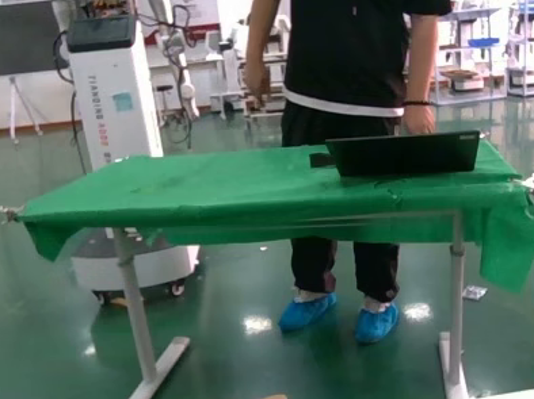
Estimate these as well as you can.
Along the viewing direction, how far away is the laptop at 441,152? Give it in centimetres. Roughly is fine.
Depth: 116 cm.
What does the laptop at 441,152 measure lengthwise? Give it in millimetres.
It measures roughly 323 mm.
